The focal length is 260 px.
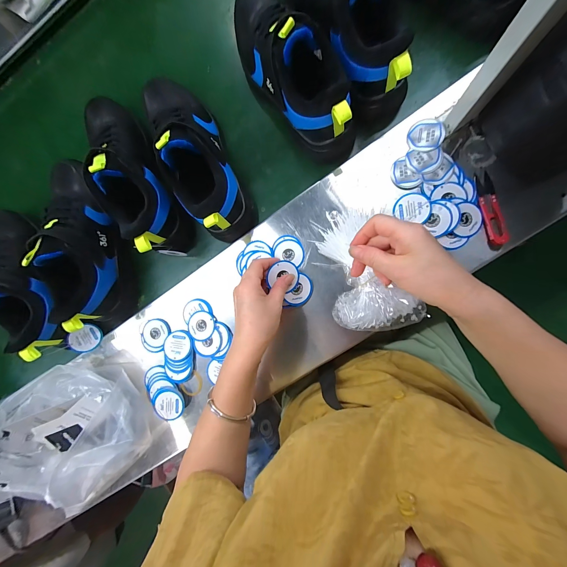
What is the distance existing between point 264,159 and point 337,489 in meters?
0.454

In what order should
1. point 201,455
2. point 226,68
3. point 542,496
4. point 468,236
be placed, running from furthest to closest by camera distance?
point 226,68, point 468,236, point 201,455, point 542,496

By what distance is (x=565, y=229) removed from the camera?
3.174 feet

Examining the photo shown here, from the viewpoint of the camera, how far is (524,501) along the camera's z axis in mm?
185

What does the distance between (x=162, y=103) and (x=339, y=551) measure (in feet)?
1.964

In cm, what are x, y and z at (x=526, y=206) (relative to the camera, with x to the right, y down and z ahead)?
(34.4, -10.9, 36.6)

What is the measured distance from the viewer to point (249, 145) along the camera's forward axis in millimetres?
444

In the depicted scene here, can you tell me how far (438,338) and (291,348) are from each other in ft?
0.918

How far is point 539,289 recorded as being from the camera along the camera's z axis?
1138 millimetres

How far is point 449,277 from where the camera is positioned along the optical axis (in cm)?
23.9

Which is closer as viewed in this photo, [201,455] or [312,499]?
[312,499]

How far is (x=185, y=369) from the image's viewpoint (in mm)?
431

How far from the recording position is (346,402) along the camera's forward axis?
1.219 feet

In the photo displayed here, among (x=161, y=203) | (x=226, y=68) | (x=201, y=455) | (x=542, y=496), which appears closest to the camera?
(x=542, y=496)

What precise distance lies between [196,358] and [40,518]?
0.472 metres

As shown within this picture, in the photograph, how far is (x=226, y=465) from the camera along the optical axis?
31.4 centimetres

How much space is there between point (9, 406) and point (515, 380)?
671 millimetres

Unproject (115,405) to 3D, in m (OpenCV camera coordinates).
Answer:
(-0.260, 0.189, 0.401)

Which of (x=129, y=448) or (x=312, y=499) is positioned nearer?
(x=312, y=499)

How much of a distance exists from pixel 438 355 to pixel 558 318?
112.3cm

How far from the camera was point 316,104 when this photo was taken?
31.9cm

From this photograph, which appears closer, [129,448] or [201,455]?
[201,455]

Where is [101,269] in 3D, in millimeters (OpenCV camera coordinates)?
(-296, -23, 420)
